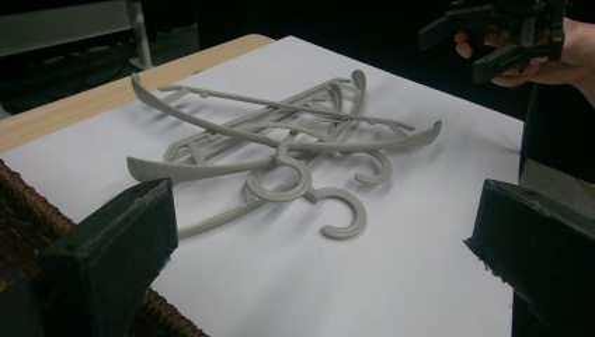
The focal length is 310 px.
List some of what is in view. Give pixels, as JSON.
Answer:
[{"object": "hangers", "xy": [281, 141]}]

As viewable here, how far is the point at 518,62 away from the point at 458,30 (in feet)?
0.32

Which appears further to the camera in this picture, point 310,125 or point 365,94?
point 365,94

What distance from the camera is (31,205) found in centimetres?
14.4

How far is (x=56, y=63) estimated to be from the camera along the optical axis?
181.4 cm

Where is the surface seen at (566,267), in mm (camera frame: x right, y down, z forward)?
(57, 21, 64)

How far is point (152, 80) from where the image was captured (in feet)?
1.69

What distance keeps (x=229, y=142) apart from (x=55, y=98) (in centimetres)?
170.0

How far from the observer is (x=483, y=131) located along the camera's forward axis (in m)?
0.51

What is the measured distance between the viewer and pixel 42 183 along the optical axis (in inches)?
12.03

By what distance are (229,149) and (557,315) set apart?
348 mm

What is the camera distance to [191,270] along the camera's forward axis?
25.7 centimetres

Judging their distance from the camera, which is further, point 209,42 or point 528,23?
point 209,42

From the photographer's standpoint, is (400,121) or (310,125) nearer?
(310,125)

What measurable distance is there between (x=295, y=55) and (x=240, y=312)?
52.3 cm

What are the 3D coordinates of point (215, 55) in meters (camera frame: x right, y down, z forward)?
(-0.167, -0.230, 0.616)

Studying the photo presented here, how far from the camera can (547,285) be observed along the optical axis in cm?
6.8

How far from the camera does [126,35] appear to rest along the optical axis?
6.775 feet
